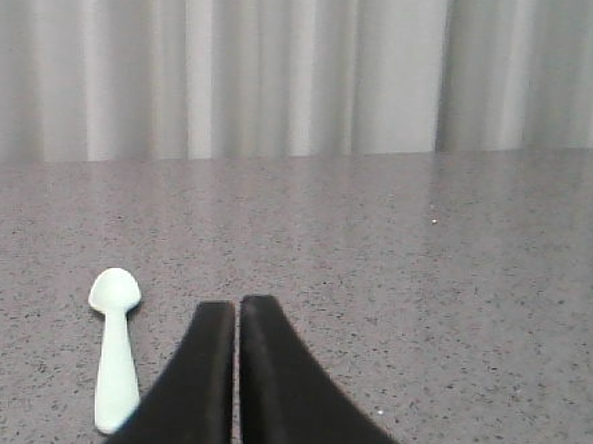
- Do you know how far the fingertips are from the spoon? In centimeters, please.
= 31.0
